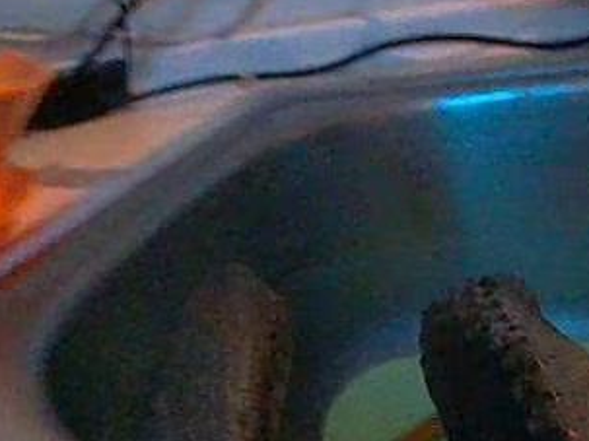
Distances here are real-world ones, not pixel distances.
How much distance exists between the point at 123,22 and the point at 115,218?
11.37 inches

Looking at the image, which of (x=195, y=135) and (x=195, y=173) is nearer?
(x=195, y=173)

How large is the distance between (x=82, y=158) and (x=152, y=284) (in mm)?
172

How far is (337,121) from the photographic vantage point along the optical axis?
1.521 feet

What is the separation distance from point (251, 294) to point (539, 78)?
0.399 meters

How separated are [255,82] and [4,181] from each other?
24.1cm

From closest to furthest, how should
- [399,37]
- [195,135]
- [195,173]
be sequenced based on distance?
1. [195,173]
2. [195,135]
3. [399,37]

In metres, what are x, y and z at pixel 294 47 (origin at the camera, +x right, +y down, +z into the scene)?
(0.000, -0.128, 0.575)

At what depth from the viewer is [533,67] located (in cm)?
46.3

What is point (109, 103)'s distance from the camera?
59.9 cm

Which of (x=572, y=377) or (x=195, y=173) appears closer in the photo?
(x=572, y=377)

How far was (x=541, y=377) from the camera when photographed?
2.91 inches

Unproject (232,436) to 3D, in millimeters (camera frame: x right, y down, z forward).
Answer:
(-5, 19, 67)

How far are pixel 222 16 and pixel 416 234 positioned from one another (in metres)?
0.238

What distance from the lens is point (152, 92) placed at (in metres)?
0.588

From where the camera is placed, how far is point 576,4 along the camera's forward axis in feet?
1.617

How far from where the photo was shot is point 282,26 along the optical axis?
58.2 centimetres

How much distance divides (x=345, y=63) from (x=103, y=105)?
18.7cm

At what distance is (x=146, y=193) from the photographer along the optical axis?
0.385 meters

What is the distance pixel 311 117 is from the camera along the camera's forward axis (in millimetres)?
471

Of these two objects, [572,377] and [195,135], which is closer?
[572,377]

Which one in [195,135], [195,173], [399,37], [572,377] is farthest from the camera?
[399,37]

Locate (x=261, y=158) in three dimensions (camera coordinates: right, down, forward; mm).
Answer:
(-18, -35, 435)
